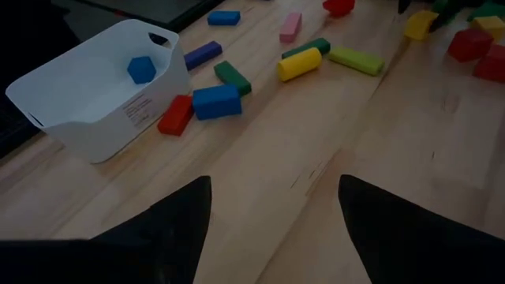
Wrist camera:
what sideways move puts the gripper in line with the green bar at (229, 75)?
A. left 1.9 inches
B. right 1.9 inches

A.

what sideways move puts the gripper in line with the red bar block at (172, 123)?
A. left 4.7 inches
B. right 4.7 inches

A.

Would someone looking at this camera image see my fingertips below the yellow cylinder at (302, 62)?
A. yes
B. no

A.

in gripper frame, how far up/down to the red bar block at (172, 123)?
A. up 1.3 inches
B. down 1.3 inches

B.

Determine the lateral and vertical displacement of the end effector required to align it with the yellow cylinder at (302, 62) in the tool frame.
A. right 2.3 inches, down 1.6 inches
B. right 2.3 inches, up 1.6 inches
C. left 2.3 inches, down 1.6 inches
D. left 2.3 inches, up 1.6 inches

B.

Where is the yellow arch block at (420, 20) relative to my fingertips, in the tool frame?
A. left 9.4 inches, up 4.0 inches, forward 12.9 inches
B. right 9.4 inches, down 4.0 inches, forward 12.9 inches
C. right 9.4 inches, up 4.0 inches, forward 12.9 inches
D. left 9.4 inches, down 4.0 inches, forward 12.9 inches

C.

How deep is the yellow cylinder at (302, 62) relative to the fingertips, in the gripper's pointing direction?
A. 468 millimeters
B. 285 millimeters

B.

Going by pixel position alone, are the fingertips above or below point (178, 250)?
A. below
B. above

B.

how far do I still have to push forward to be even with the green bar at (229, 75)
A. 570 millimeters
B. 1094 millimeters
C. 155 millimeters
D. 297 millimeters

D.

